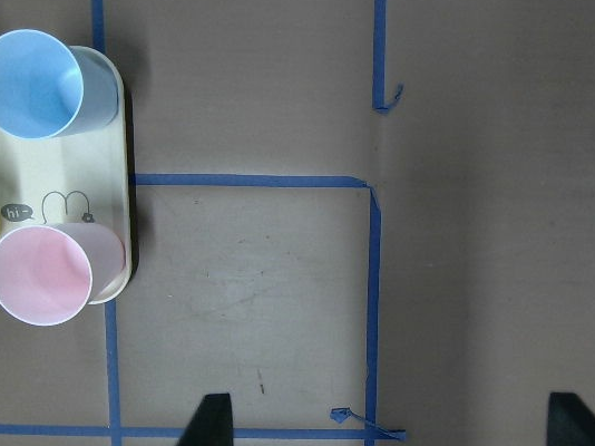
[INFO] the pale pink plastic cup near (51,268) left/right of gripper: left
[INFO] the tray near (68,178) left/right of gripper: left
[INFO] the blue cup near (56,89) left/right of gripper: left
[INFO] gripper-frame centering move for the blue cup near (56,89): 27.1 cm left, 13.4 cm up
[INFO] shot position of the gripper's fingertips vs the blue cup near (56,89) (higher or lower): lower
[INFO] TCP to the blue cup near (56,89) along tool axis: 29.7 cm
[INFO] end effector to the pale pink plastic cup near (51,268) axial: 27.9 cm
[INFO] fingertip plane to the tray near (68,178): 30.4 cm
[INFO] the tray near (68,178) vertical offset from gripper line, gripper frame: 5.7 cm up
